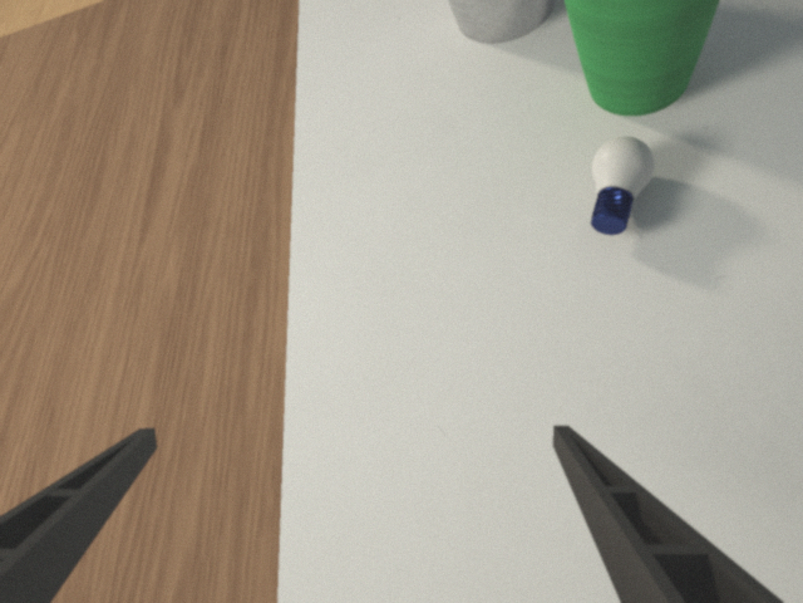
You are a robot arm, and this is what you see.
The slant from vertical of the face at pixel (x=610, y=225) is 0 deg.
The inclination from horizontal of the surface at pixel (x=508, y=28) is 83 deg.
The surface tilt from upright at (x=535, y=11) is 7 deg.
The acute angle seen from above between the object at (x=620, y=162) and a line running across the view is 69 deg.
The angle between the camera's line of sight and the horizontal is 56 deg.
